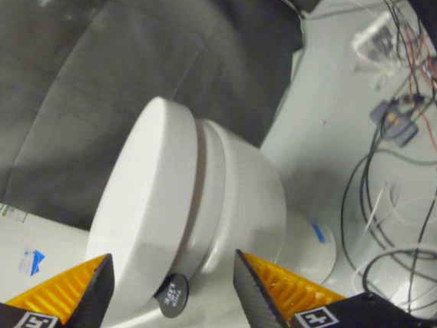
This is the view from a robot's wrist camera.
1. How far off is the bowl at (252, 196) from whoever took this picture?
It's about 24.4 centimetres away.
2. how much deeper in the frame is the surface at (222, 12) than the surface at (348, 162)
15.4 centimetres, approximately.
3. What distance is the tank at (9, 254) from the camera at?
The tank at (9, 254) sits about 36.9 centimetres away.
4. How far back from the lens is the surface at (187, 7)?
The camera is 65.2 centimetres from the surface at (187, 7).
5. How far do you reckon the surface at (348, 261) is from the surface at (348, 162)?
Best guess: 24.9 centimetres.
